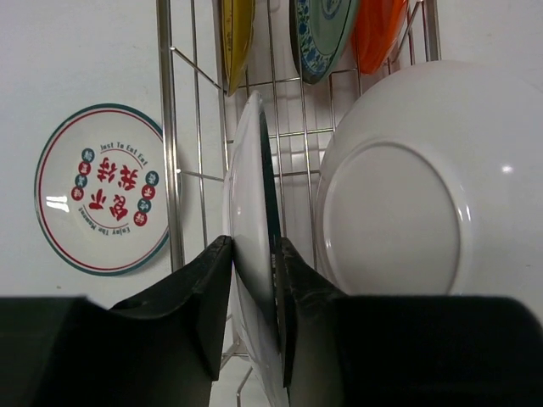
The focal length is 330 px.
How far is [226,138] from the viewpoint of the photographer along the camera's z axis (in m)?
0.367

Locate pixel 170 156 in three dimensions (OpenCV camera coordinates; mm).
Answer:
(-65, -35, 231)

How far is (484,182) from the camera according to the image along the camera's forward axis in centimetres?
14.7

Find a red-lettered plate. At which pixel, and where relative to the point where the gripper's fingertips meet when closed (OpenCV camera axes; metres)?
(102, 191), offset (-0.194, -0.036, 0.257)

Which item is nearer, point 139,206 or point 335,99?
point 335,99

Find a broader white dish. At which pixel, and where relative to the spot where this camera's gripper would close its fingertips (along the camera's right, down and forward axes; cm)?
(425,220), offset (8.7, -1.0, 2.0)

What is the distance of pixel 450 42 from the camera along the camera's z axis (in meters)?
0.316

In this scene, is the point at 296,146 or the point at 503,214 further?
the point at 296,146

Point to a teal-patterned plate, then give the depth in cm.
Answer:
[322, 34], 27.6 cm

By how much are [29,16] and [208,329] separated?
0.536 metres

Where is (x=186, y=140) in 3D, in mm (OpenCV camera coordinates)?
(-90, -76, 381)

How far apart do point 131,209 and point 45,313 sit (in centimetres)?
38.9

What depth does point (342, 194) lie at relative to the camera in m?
0.228

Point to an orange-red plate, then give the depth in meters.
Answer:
(378, 30), 0.209 meters

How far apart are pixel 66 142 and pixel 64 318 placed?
0.439 meters

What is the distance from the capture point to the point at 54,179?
406 millimetres

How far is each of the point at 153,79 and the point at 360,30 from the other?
258 mm

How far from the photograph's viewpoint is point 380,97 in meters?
0.208

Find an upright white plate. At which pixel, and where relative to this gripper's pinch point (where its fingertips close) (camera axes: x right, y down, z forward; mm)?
(248, 170), offset (-2, -33, -6)

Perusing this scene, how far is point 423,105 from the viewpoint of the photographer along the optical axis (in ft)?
0.578

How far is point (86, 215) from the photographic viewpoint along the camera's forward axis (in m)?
0.412

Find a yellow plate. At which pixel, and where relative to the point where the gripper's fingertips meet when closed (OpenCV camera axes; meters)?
(237, 34), offset (-0.012, -0.129, 0.067)
